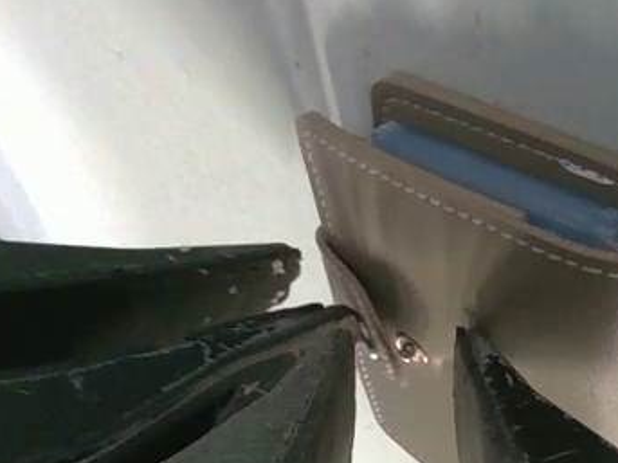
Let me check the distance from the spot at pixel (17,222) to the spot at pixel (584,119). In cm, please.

34.0

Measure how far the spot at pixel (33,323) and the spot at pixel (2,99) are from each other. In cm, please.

18.8

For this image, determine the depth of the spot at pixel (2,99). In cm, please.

30.6

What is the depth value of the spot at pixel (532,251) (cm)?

11.6

